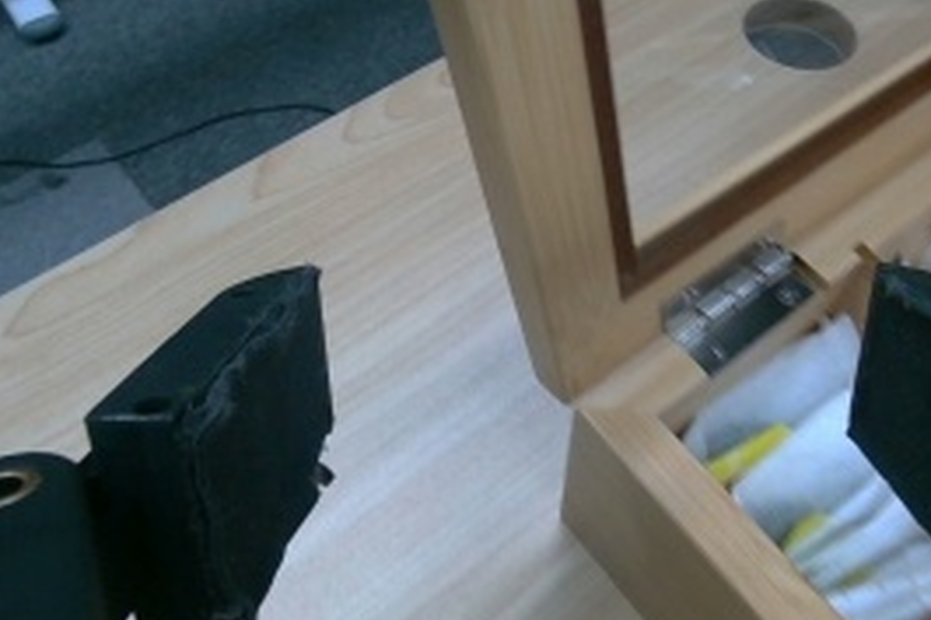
How much is the width of the hinges near 729,292 (cm)?

1.7 cm

How far does the camera sit from the hinges near 729,292 (cm)?

17.2 cm

